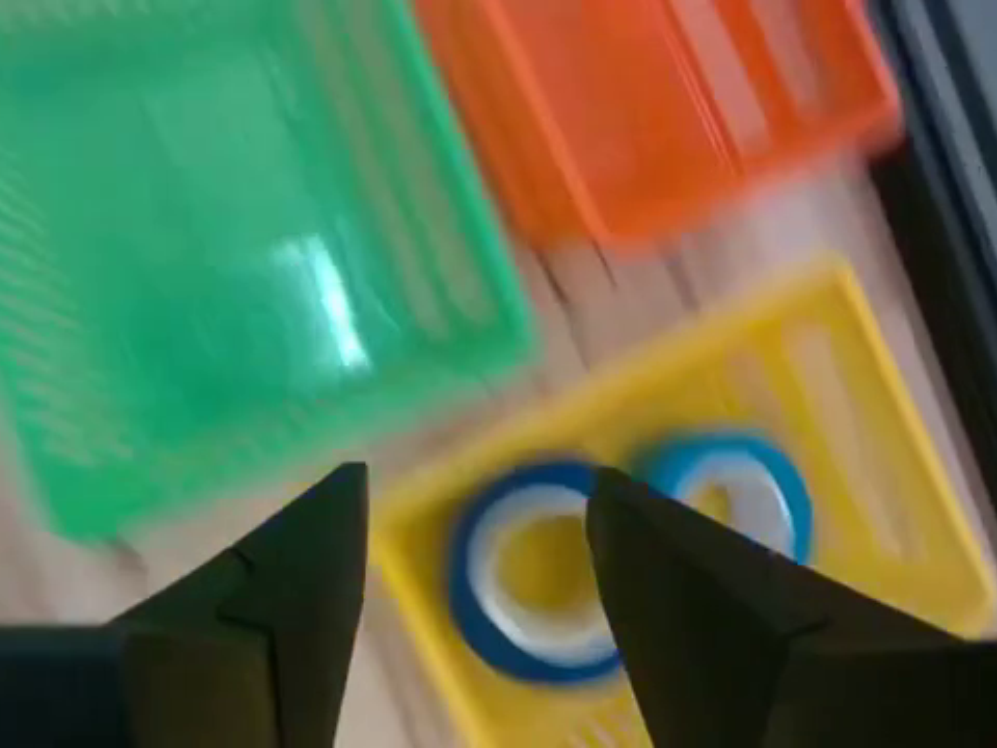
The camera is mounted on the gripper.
To bring the tool in line with the yellow basket at pixel [831, 356], nudge it right.
For the fingertips to be even with the yellow basket at pixel [831, 356], the arm must advance 94 mm.
